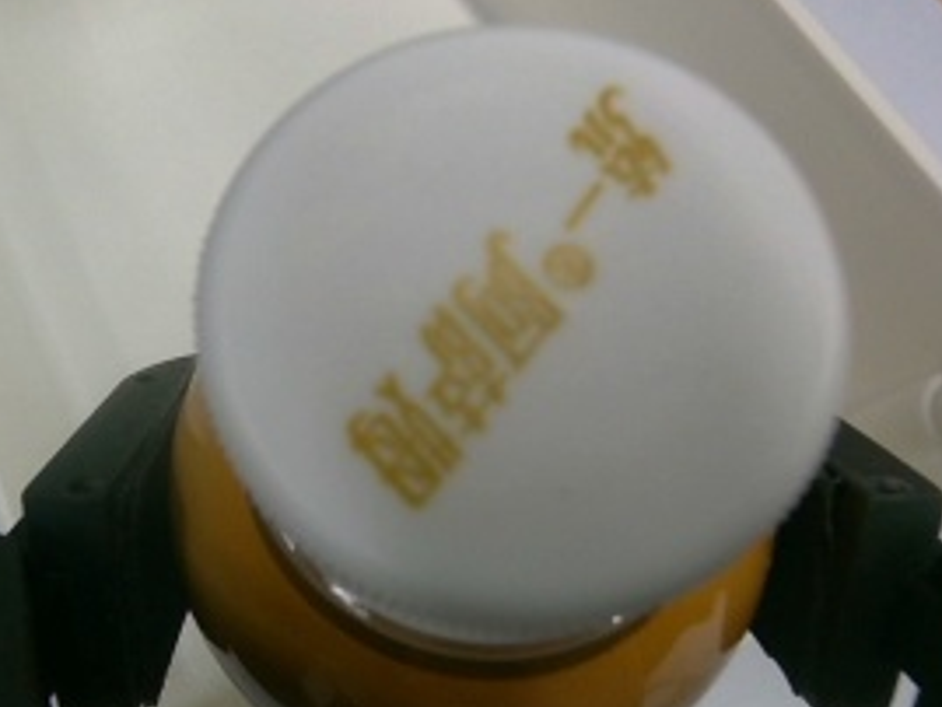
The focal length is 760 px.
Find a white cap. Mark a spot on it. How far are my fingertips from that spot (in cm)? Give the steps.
Where the fingertips would meet: at (465, 428), depth ~ 11.2 cm
White cap: at (523, 288), depth ~ 4.6 cm
Forward = object depth - fingertip depth = 4.6 - 11.2 = -6.6 cm
Right of the fingertips ~ -0.2 cm
Down from the fingertips ~ -1.2 cm
Total distance = sqrt(forward**2 + right**2 + down**2) = sqrt((-6.6)**2 + (-0.2)**2 + (-1.2)**2) = 6.7 cm
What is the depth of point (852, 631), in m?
0.074
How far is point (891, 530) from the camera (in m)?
0.070
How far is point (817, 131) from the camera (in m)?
0.169
